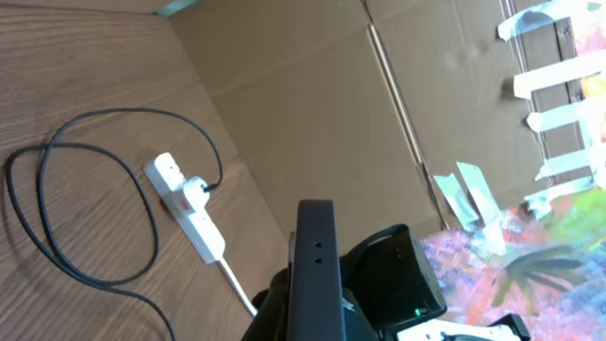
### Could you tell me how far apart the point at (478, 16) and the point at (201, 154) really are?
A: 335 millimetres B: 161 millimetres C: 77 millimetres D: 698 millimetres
D

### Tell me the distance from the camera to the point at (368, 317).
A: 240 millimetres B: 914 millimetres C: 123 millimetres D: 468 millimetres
A

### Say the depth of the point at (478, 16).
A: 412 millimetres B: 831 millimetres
B

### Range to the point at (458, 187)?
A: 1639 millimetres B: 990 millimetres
B

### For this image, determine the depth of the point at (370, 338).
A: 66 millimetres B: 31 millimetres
A

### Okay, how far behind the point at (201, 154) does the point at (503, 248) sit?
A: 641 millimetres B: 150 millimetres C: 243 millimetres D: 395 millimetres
C

